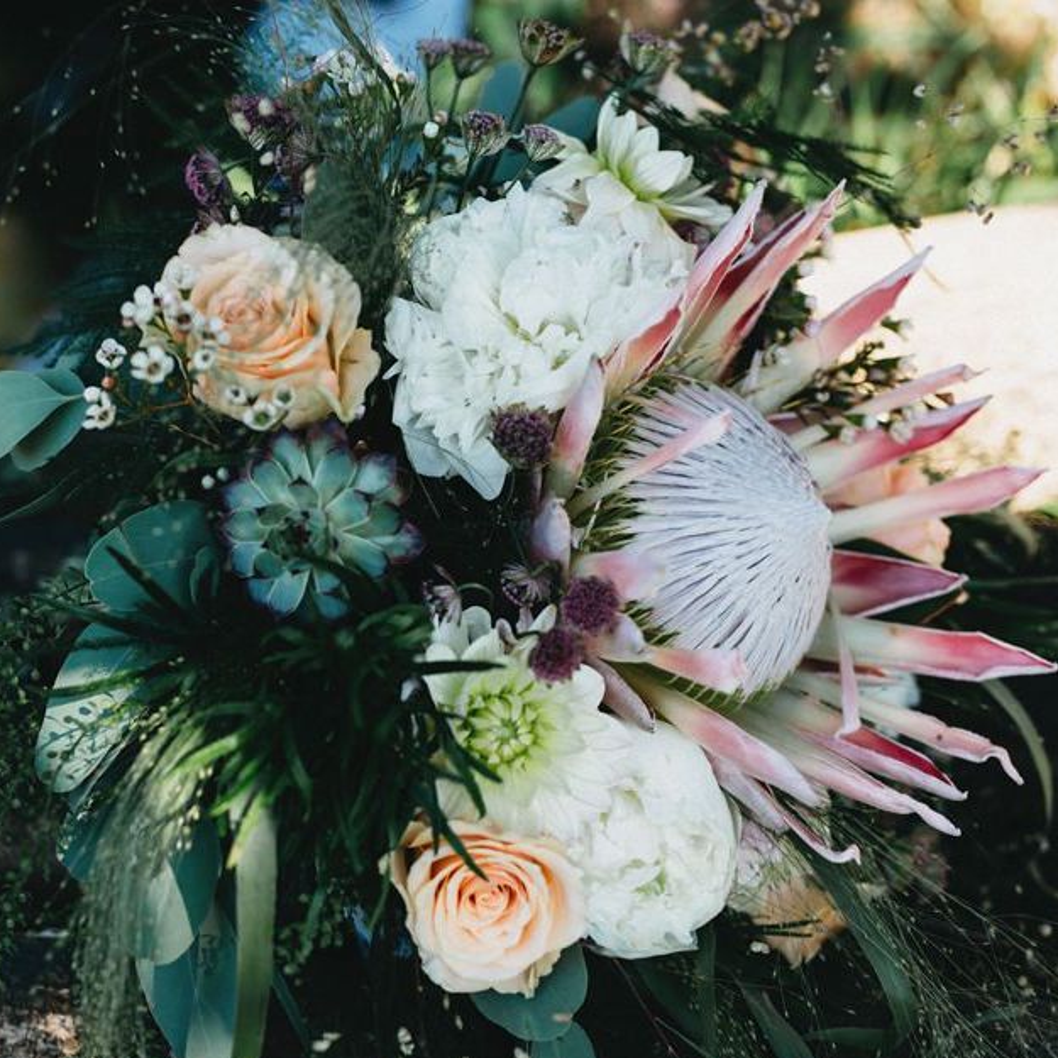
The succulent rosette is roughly 6.5 cm across.
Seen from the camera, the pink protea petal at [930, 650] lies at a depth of 79.3 cm.
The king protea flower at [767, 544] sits 74.4 cm from the camera.
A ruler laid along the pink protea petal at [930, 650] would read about 9.1 cm.
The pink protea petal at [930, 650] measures 1.6 cm across.
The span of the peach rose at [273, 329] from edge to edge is 8.2 cm.
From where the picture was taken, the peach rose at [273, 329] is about 73.0 cm away.
